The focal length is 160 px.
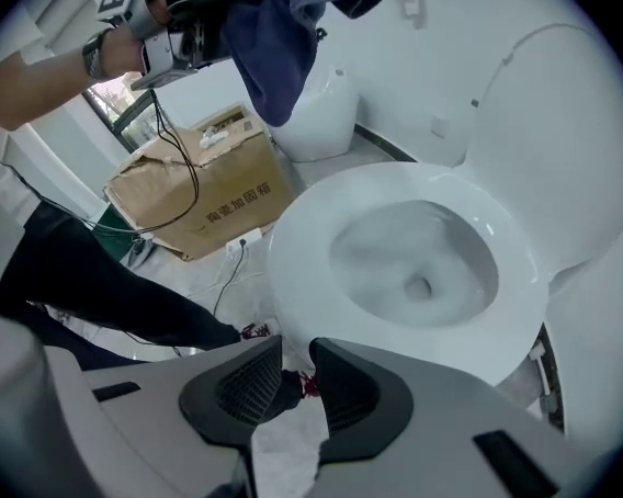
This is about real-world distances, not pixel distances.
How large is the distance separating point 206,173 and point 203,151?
0.211 m

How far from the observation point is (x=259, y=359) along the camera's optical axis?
77mm

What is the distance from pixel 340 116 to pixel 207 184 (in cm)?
88.3

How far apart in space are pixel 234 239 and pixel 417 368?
0.925 meters

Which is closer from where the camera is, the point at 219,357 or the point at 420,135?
the point at 219,357

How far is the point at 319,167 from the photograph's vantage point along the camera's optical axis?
1120 millimetres

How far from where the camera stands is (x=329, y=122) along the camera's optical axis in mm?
909

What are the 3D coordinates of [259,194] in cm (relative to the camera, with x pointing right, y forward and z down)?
(-24.1, 73.5, -25.6)

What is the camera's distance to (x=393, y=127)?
889mm

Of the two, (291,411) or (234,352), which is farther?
(291,411)

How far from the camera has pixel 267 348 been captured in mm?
87

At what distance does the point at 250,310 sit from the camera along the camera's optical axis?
0.652 meters

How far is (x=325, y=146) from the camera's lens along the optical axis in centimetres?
105.5

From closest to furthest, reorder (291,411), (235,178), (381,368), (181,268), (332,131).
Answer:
(381,368) < (291,411) < (235,178) < (181,268) < (332,131)

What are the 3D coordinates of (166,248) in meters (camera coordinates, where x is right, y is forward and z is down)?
(-0.814, 0.739, -0.012)

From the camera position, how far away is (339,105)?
0.834 m

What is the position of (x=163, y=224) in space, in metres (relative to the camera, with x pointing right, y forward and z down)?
(-0.692, 0.613, -0.126)

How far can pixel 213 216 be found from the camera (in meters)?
0.710

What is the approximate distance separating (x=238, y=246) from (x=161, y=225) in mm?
400

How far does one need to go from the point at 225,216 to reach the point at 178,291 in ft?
1.810

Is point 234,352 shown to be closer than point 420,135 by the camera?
Yes

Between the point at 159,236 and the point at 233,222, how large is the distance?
398mm

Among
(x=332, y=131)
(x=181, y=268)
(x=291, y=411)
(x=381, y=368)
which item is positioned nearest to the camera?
(x=381, y=368)
